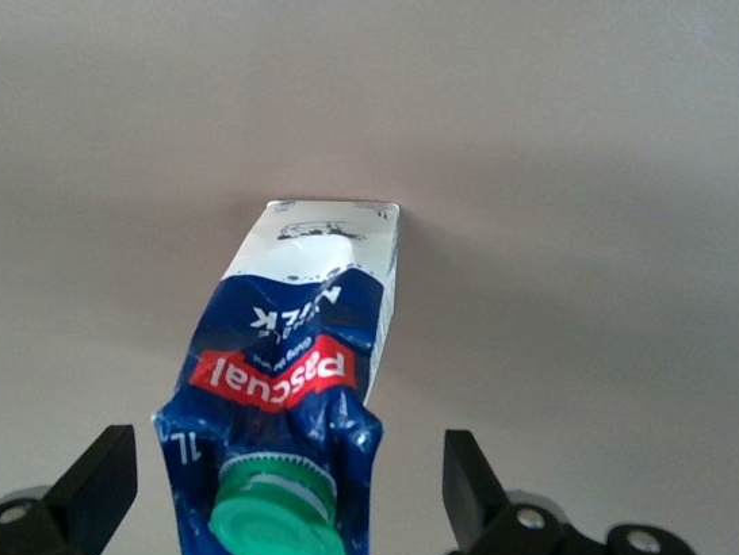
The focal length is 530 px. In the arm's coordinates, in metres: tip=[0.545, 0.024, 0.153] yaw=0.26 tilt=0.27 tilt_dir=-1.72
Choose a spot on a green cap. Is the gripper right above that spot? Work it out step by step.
Green cap: at (274, 516)
Where the gripper would land: (294, 441)
Offset right in the image ≈ 0.002 m
Offset up in the image ≈ 0.016 m (measured in the arm's xy plane; from this camera angle, the point appears below the landing spot)
Image right, in the arm's axes = (cos(yaw), sin(yaw)) = (cos(0.26), sin(0.26)) = (0.966, 0.257)
Image up, in the arm's axes = (-sin(yaw), cos(yaw)) = (-0.257, 0.966)
Move = offset right × image right + offset up × image up = 0.002 × (0.966, 0.257) + 0.016 × (-0.257, 0.966) = (-0.002, 0.016) m
Target = tip + move = (0.545, 0.024) + (-0.002, 0.016) = (0.543, 0.040) m
Length of the move = √((-0.002)² + 0.016²) = 0.016 m
Lined up (within 0.02 m)? 0.016 < 0.02, so yes
